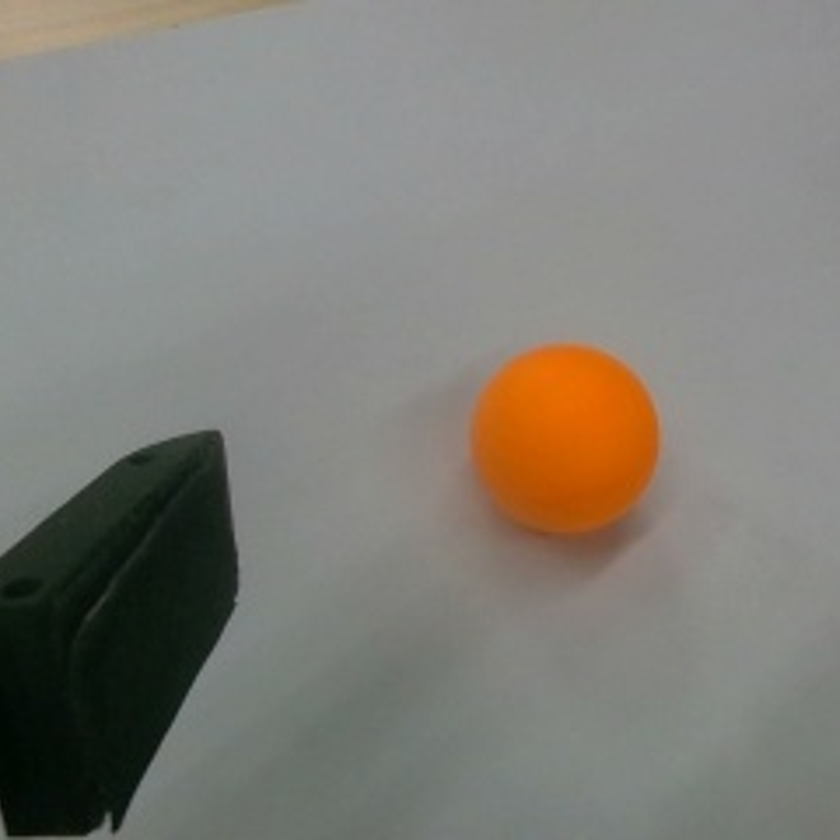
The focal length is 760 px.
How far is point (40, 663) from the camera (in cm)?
6.2
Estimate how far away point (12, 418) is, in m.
0.17
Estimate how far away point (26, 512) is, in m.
0.15
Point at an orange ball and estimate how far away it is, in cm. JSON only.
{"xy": [561, 414], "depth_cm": 14.7}
